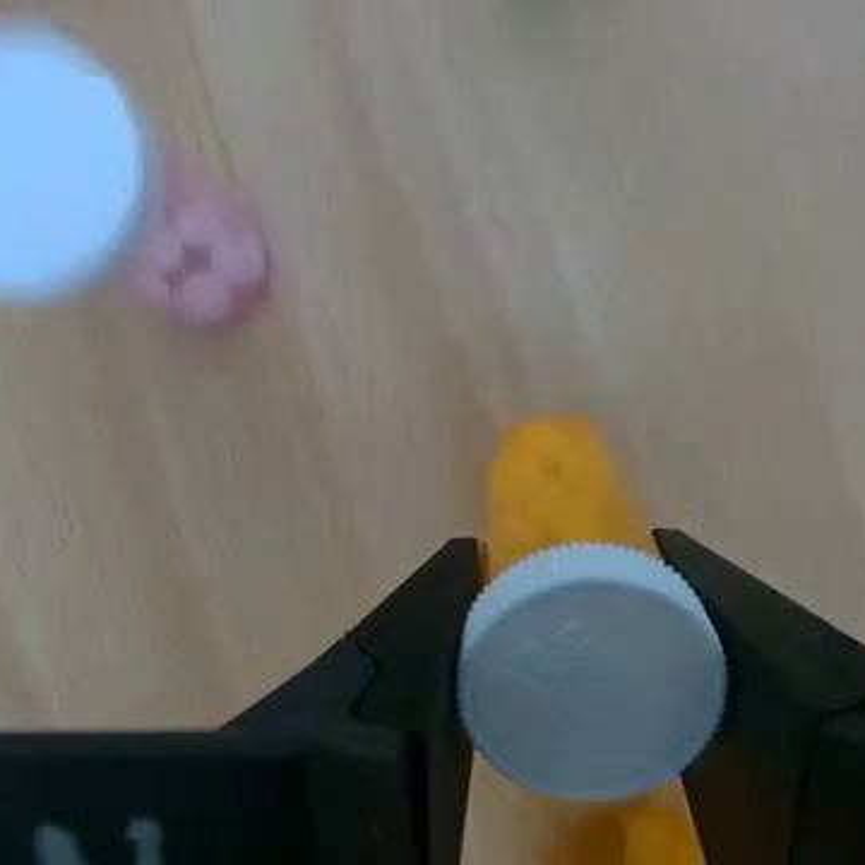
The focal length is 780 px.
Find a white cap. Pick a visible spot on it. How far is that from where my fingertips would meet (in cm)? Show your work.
Where the fingertips would meet: at (559, 569), depth ≈ 10.9 cm
White cap: at (594, 673), depth ≈ 7.3 cm
Forward = object depth - fingertip depth = 7.3 - 10.9 = -3.6 cm
Right of the fingertips ≈ 0.0 cm
Down from the fingertips ≈ 0.4 cm
Distance = √(forward² + right² + down²) = √((-3.6)² + 0.0² + 0.4²) = 3.6 cm
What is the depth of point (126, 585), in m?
0.138
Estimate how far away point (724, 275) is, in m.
0.135
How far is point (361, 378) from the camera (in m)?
0.135
